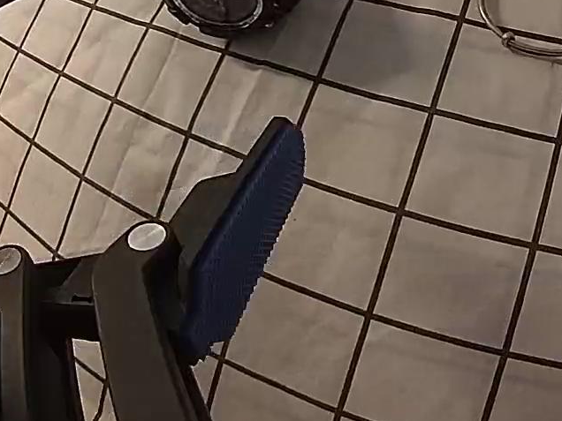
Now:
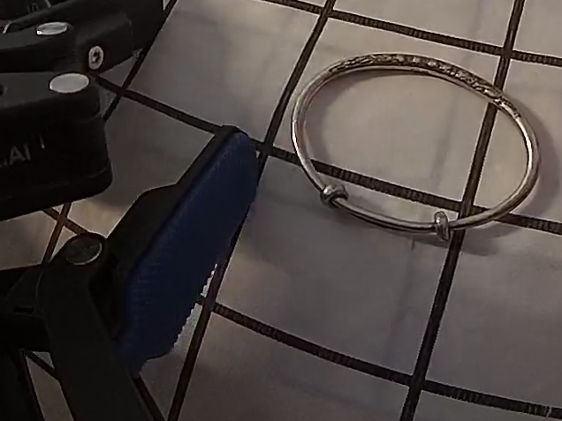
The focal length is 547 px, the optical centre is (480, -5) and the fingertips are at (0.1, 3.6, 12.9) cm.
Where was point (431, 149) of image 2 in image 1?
[558, 13]
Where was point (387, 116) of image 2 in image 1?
out of view
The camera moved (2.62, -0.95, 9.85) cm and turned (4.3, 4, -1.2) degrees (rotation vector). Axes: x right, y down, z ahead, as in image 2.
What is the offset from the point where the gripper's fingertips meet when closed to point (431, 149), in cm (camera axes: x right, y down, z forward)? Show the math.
Same point in image 1: (558, 13)
Lens distortion: small
Corrected for the turn = (558, 13) rotated by (-4.3, -4, 1.2) degrees = (519, 55)
Shift in y = 55 - 149 = -94 px
Pixels from centre = 55 - (-5) = 60 px
Depth = (focal length * move down - pixels from centre * move ahead) / shift = (547 * (-0.95) - 60 * 9.85) / (-94) = (-519.65 - 591) / (-94) = -1110.65 / (-94) = 11.8 cm
Right of the camera = (x - centre x) * depth / focal length = (431 - 480) * 11.8 / 547 = -1.1 cm
Down from the camera = (y - centre y) * depth / focal length = (149 - (-5)) * 11.8 / 547 = 3.3 cm
Offset = (right, down, depth) - fingertips = (-1.1, 3.3, 11.8) - (0.1, 3.6, 12.9) = (-1.2, -0.3, -1.1) cm
Between the fingers? yes
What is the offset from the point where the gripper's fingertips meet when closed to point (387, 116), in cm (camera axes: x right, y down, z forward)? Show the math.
Same point in image 1: out of view, so can't triangulate
Depth ≈ 11.9 cm
Right of the camera = (x - centre x) * depth / focal length = (387 - 480) * 11.9 / 547 = -2.0 cm
Down from the camera = (y - centre y) * depth / focal length = (116 - (-5)) * 11.9 / 547 = 2.6 cm
Offset = (right, down, depth) - fingertips = (-2.0, 2.6, 11.9) - (0.1, 3.6, 12.9) = (-2.1, -1.0, -1.0) cm
Between the fingers? maybe
